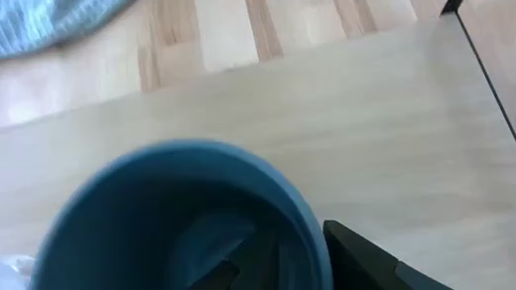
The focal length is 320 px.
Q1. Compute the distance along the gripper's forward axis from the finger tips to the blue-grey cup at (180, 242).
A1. 2 cm from the fingertips.

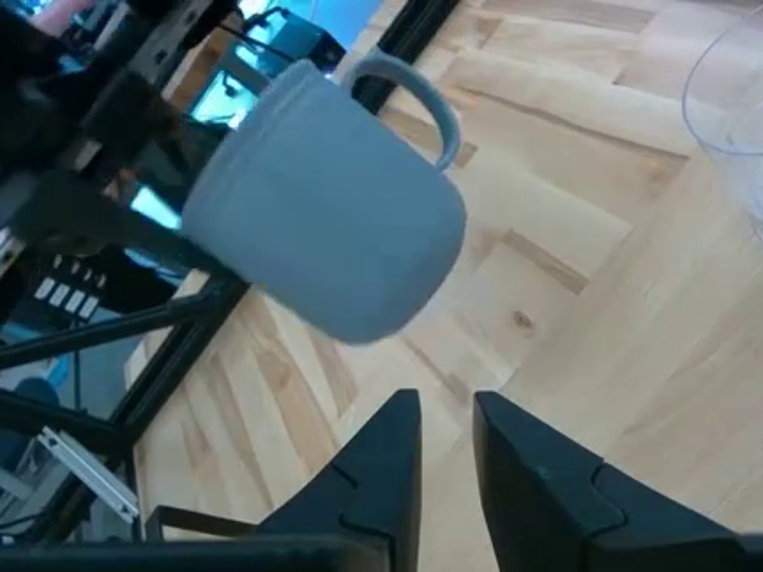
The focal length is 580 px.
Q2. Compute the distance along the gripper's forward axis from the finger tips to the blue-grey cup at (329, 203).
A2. 11 cm from the fingertips.

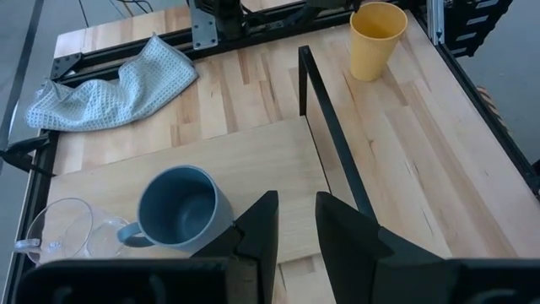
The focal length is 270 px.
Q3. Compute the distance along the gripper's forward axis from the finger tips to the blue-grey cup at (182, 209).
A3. 21 cm from the fingertips.

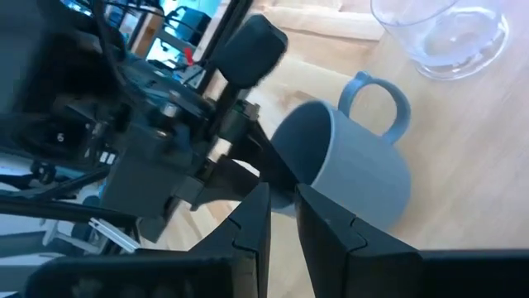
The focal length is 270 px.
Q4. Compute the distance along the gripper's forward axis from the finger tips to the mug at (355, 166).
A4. 6 cm from the fingertips.

